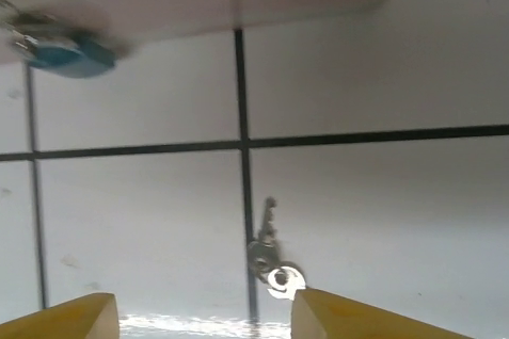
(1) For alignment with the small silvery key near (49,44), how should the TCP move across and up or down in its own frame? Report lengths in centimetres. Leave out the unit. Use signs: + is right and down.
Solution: [-5.0, -4.4]
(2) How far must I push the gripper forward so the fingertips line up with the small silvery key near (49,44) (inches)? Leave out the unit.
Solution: 2.8
